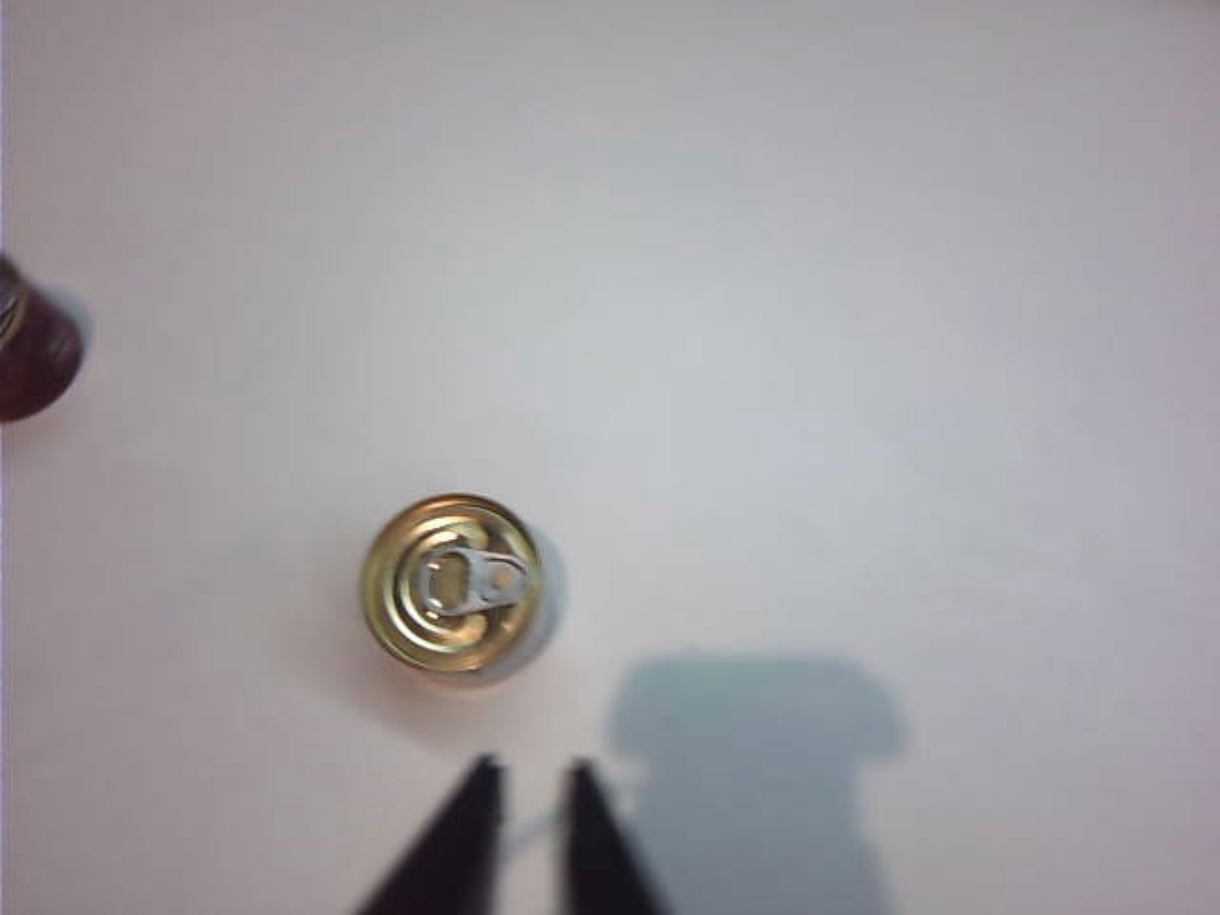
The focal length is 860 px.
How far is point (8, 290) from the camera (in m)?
0.304
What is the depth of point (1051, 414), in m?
0.324
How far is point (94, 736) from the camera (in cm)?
28.3
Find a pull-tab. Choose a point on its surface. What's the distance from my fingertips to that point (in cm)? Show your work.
Where the fingertips would meet: pixel (539, 792), depth ≈ 9.6 cm
Pull-tab: pixel (498, 576), depth ≈ 26.6 cm
Forward = object depth − fingertip depth = 26.6 − 9.6 = 17.0 cm
Right of the fingertips ≈ -2.9 cm
Down from the fingertips ≈ 0.0 cm
Distance = √(forward² + right² + down²) = √(17.0² + (-2.9)² + 0.0²) = 17.2 cm
